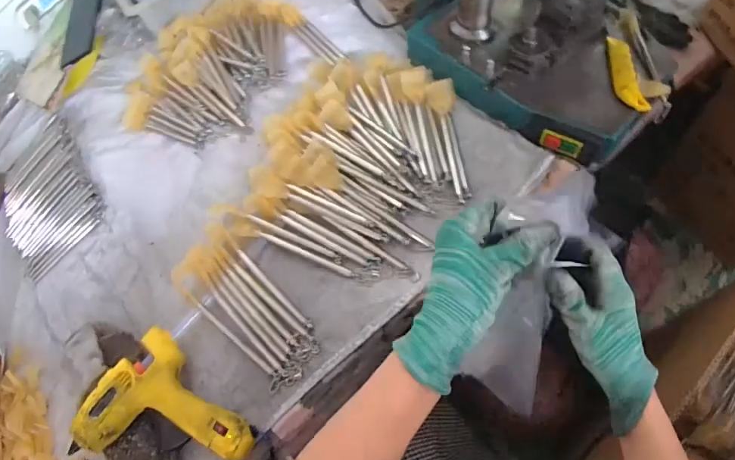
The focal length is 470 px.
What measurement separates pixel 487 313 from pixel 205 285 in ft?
1.054

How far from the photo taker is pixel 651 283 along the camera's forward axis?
668 mm

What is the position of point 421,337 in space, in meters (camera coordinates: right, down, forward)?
(0.036, 0.073, 0.315)

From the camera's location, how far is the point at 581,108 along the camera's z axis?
0.503 meters

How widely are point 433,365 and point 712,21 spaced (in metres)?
0.724

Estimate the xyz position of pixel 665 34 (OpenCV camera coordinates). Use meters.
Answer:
(0.442, -0.321, 0.578)

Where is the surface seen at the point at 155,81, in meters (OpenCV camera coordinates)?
(-0.339, -0.223, 0.646)

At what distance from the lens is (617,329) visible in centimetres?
31.3

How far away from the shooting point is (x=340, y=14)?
2.248 ft

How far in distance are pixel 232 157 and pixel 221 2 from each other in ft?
1.046

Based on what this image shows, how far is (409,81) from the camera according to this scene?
585 millimetres

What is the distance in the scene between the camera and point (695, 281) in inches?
34.60

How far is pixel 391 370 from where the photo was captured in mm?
323

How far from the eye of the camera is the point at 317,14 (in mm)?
715

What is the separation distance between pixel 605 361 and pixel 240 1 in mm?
748

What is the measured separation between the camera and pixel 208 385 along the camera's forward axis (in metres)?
0.468

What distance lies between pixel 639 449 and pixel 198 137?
625 mm
